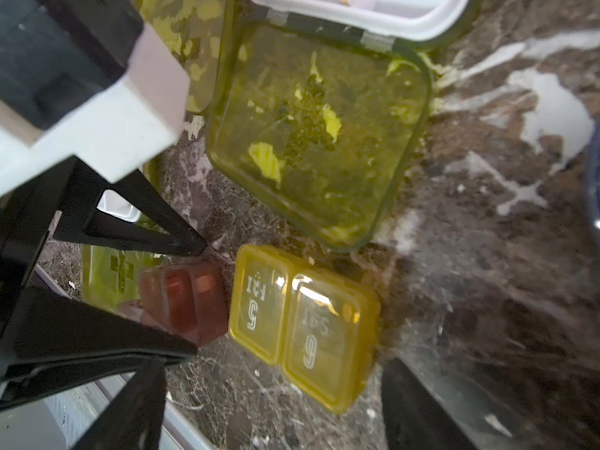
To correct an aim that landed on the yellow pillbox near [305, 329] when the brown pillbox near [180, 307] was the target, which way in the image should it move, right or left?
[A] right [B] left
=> B
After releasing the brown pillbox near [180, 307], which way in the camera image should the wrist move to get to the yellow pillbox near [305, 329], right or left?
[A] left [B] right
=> B
